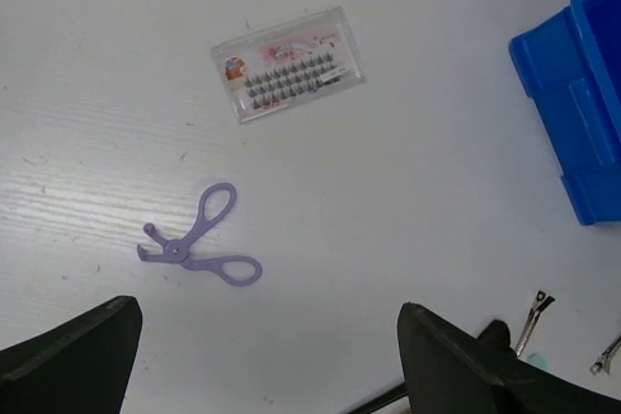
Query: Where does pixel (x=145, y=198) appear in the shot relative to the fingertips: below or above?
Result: Above.
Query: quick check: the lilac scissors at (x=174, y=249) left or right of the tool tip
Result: Left.
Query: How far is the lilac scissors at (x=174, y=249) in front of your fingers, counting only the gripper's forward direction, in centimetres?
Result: 17.2 cm.
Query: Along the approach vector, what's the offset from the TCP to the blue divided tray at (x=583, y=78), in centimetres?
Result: 27.9 cm.
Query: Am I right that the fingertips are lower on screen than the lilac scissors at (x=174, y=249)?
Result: Yes.
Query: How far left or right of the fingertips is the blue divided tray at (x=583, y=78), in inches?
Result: Right: 9.5 in.
